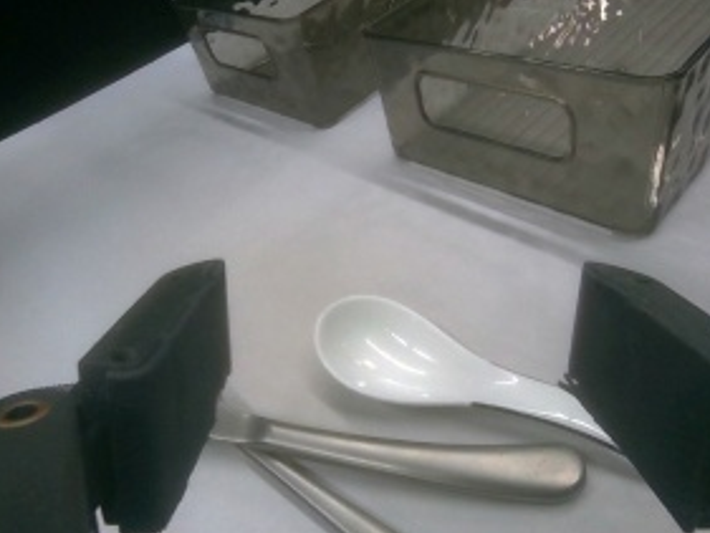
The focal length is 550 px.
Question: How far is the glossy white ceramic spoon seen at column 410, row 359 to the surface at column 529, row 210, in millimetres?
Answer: 108 millimetres

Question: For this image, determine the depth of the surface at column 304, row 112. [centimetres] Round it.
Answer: It's about 37 centimetres away.

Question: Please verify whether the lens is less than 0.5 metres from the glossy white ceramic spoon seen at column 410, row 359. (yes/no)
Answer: Yes.

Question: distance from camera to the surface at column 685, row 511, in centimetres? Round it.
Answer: I'd estimate 8 centimetres.

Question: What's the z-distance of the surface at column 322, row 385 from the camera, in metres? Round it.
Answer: Estimated at 0.22 metres.

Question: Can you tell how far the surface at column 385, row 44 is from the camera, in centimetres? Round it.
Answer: The camera is 27 centimetres from the surface at column 385, row 44.

